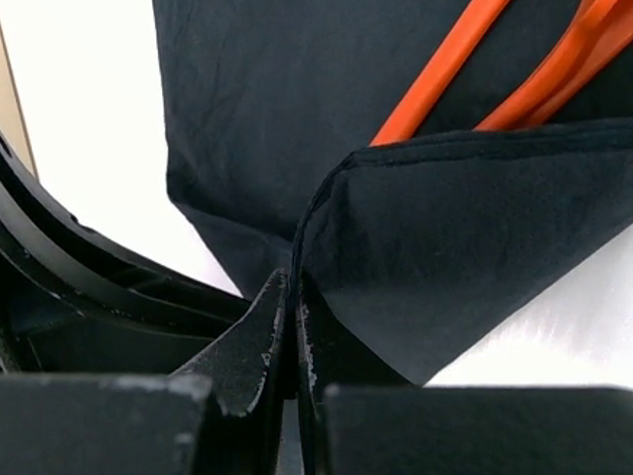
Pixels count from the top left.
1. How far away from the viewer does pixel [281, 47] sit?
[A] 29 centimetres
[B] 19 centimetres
B
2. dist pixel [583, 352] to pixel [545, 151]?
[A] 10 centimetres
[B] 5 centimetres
B
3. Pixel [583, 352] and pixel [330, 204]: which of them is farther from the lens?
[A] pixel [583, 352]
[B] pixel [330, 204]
B
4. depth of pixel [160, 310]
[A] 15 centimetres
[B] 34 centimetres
A
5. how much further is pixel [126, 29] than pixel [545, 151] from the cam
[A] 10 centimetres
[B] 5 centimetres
A
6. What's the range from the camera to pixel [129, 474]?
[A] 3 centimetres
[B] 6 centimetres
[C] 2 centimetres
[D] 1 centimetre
A
